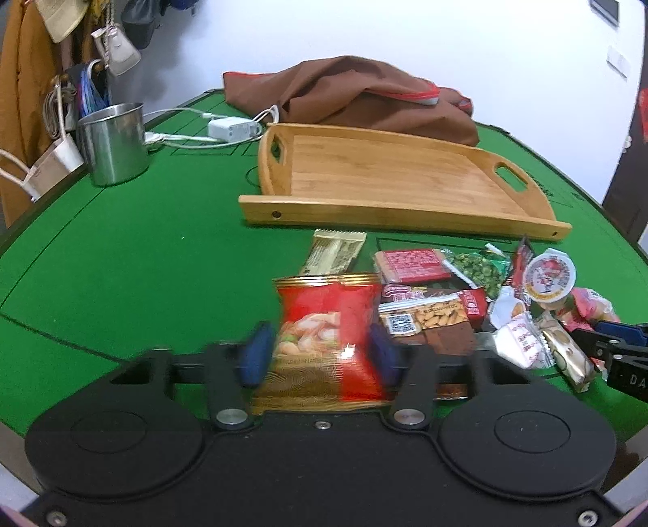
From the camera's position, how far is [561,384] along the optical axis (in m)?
0.147

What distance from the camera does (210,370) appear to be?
80 millimetres

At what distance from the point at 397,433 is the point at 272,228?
0.223 meters

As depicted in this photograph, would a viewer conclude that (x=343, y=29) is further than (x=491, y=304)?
Yes

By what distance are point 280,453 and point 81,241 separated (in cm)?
28.7

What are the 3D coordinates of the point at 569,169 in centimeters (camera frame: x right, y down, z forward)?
(106.0, -36.9, 93.1)

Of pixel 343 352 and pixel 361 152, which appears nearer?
pixel 343 352

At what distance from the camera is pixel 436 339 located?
157 mm

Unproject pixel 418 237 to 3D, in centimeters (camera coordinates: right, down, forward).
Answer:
(8.9, -1.7, 27.0)

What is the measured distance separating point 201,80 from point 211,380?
3.337ft

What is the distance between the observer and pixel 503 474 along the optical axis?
36 millimetres

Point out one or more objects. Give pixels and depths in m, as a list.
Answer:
- red nut bag (324, 324): 0.140 m
- jelly cup (549, 276): 0.194 m
- steel cup (114, 150): 0.287 m
- green pea bag (478, 268): 0.209 m
- empty wooden tray (365, 213): 0.256 m
- brown cloth (352, 97): 0.412 m

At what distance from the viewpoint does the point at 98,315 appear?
164mm

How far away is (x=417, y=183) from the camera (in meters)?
0.345

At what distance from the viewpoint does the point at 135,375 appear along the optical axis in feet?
0.248

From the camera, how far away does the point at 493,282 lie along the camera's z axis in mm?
199

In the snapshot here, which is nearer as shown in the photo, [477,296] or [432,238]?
[477,296]

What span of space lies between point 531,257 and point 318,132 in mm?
350
